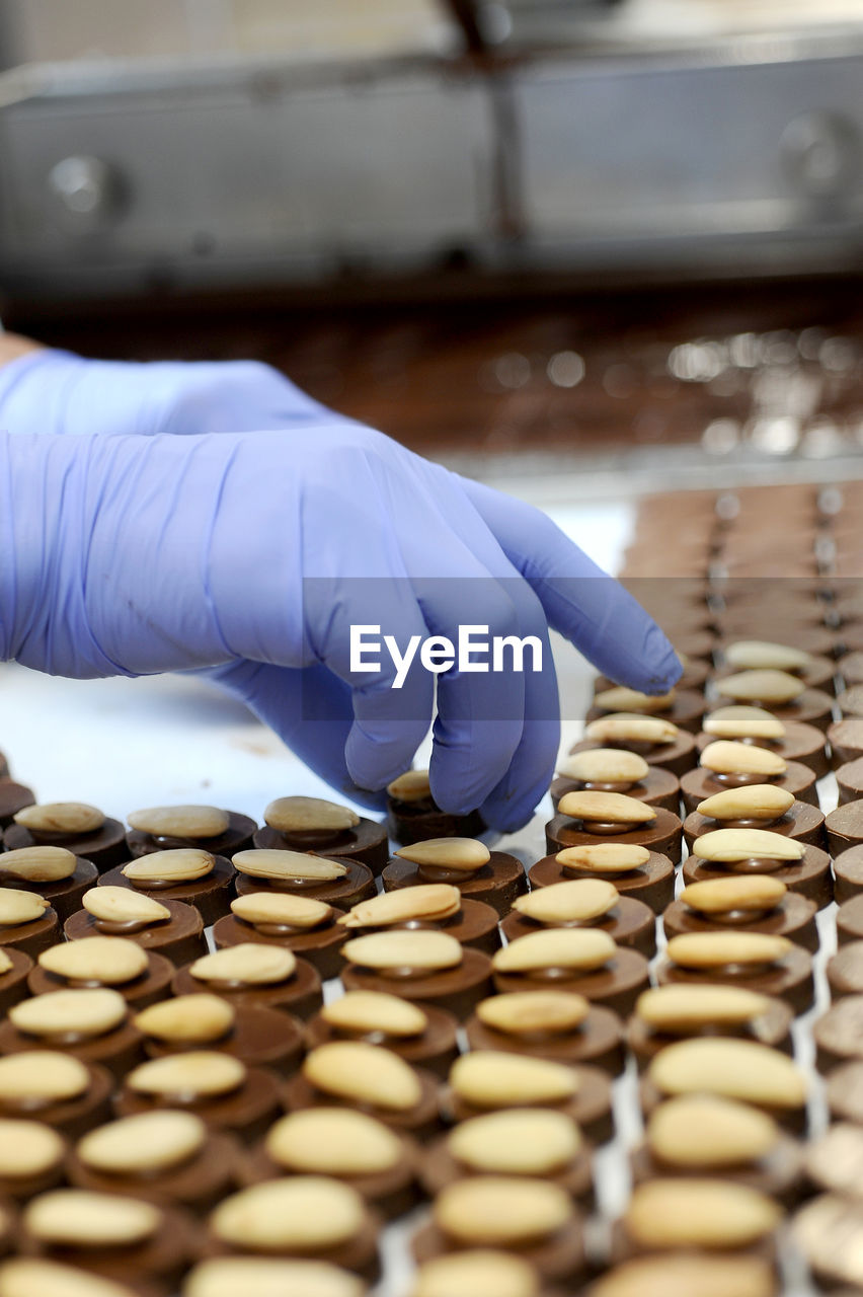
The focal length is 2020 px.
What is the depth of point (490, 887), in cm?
37.9
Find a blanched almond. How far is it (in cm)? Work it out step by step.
Position in the image: (728, 1071)
Edge pixels: (650, 1062), (805, 1083)
Apparent size = sqrt((805 - 650)^2 + (1083 - 1062)^2) = 156 px
Actual size: about 2.3 cm
Distance = focal length * actual size / apparent size = 2020 * 2.3 / 156 = 29.8 cm
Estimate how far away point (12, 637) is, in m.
0.407
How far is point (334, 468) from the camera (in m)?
0.394
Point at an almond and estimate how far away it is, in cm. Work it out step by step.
Position in the image: (333, 1143)
Edge pixels: (265, 1139), (403, 1148)
Apparent size = sqrt((403 - 265)^2 + (1148 - 1139)^2) = 138 px
Actual size: about 2.1 cm
Distance = focal length * actual size / apparent size = 2020 * 2.1 / 138 = 30.7 cm
